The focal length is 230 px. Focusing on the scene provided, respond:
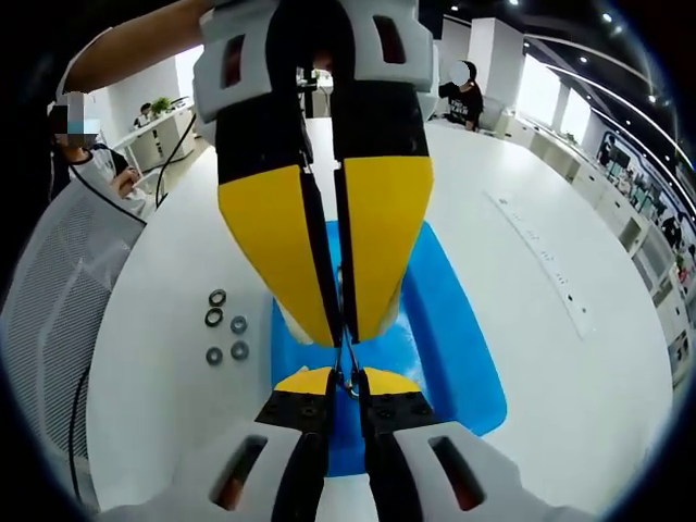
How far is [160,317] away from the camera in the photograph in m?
0.167

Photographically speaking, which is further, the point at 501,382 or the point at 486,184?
the point at 486,184

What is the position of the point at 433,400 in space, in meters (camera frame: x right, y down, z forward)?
(0.059, 0.096, 0.136)

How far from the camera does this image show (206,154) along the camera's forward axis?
436 mm

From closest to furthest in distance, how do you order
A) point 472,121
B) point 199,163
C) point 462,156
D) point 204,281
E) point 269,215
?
point 269,215 < point 204,281 < point 199,163 < point 462,156 < point 472,121

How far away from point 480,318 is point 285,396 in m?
0.179

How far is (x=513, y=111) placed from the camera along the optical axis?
202.7cm

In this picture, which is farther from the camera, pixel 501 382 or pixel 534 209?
pixel 534 209

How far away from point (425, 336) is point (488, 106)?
2331 millimetres

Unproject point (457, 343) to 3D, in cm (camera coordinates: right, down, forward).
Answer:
(7.1, 5.1, 13.5)

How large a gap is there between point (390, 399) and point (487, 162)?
57.4 centimetres

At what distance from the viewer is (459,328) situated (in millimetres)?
134

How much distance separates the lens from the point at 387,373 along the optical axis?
0.098 meters

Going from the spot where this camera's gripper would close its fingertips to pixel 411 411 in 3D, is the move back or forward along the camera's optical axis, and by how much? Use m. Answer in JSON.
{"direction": "back", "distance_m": 0.058}

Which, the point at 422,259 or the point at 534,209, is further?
the point at 534,209

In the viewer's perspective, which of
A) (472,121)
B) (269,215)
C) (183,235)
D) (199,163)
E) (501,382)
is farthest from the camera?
(472,121)

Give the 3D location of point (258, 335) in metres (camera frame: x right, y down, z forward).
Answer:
(-0.073, 0.055, 0.167)

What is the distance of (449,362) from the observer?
141 millimetres

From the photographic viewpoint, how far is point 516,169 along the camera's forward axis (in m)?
0.453

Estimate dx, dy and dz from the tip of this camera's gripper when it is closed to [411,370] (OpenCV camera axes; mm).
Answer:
(41, 14, 27)

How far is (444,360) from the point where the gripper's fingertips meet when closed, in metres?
0.069

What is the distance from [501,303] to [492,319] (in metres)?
0.025

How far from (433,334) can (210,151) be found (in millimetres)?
604

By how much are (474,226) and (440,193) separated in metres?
0.081

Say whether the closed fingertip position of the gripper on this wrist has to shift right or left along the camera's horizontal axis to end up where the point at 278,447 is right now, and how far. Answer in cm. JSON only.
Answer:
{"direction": "left", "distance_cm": 2.4}

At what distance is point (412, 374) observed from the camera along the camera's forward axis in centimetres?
15.0

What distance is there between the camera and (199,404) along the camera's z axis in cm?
12.3
